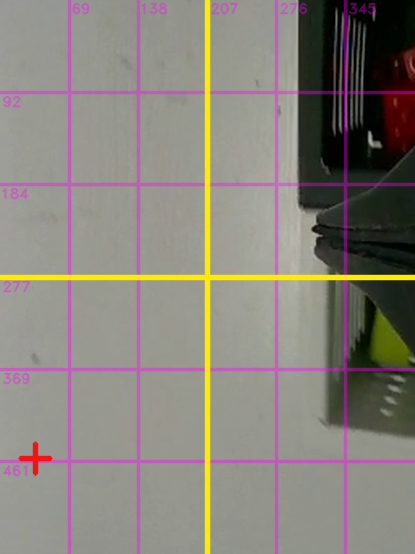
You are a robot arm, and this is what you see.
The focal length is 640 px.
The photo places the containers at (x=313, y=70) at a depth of 0.235 meters.
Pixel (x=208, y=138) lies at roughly 0.399 meters from the camera.
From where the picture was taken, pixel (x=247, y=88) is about 0.381 meters away.
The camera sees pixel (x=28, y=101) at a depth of 0.446 meters.
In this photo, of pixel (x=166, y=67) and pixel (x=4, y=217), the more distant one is pixel (x=4, y=217).
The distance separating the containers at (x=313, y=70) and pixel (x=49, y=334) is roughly 0.325 meters.
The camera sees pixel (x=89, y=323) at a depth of 0.474 meters.
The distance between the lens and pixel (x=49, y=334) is 0.492 meters.
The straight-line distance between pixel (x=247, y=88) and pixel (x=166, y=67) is 0.057 meters.
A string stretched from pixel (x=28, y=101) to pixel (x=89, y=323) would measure 0.164 meters.
